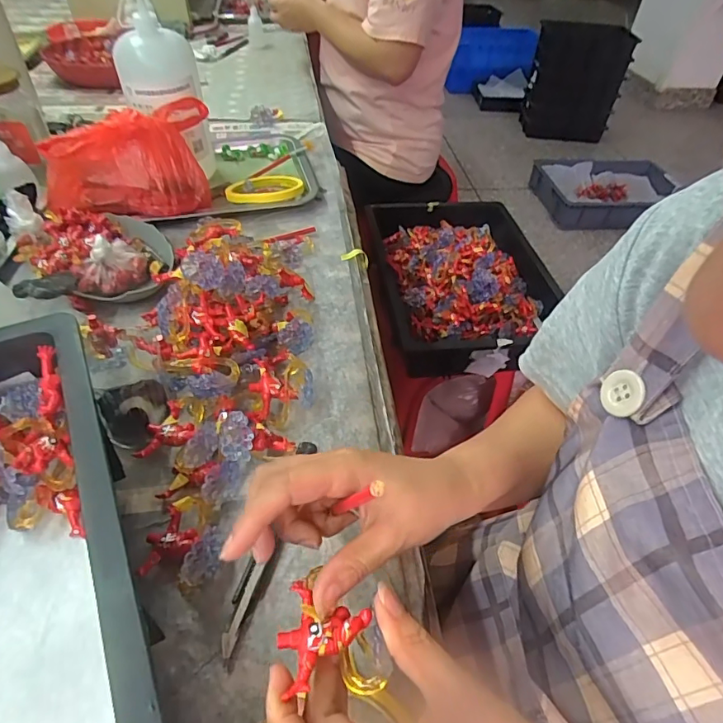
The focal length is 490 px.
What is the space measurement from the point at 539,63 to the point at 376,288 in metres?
1.898

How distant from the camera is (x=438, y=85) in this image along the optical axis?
101.6cm

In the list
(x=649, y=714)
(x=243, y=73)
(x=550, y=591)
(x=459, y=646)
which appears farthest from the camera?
(x=243, y=73)

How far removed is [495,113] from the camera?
2417 millimetres

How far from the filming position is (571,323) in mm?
324

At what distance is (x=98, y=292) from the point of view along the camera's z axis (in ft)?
1.645

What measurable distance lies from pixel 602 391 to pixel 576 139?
2485 mm

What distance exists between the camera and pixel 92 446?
11.35 inches

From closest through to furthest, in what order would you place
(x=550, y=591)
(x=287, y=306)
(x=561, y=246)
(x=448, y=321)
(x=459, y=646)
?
(x=550, y=591) → (x=459, y=646) → (x=287, y=306) → (x=448, y=321) → (x=561, y=246)

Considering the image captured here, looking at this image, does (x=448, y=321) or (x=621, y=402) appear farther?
(x=448, y=321)

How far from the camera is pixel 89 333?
42.4 centimetres

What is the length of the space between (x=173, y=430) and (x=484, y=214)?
0.845 m

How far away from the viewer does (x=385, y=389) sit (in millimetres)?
454

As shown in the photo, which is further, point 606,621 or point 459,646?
point 459,646

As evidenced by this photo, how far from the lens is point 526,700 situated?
334 mm

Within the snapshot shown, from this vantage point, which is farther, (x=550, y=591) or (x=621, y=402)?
(x=550, y=591)

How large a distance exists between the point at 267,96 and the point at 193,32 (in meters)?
0.399

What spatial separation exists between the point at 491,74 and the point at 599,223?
111.7 cm

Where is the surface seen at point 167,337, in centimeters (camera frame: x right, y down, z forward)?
(-16.0, -2.0, 40.2)

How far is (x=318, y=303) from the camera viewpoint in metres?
0.510

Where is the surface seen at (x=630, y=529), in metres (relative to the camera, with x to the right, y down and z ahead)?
(0.123, 0.077, 0.222)

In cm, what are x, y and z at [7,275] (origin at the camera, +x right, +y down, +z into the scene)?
(-36.9, -9.0, 50.6)

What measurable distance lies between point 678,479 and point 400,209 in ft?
2.895
